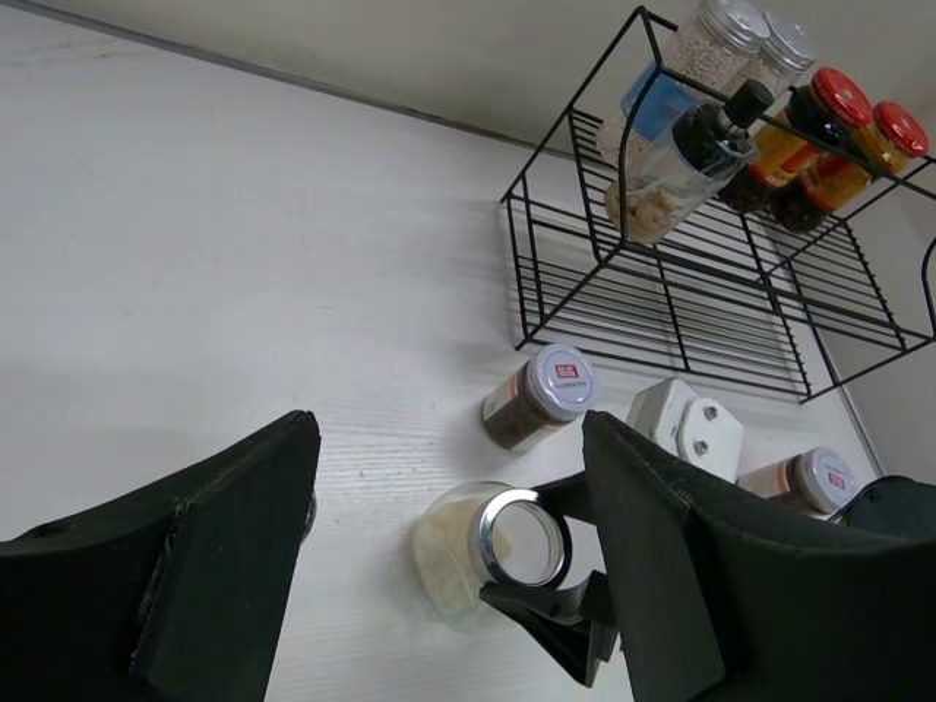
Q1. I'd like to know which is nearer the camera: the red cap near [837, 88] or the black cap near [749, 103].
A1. the black cap

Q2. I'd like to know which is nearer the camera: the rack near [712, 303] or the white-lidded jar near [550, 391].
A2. the white-lidded jar

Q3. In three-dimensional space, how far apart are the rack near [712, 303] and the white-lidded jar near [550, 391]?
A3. approx. 41.2 cm

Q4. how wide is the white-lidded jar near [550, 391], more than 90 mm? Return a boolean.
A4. false

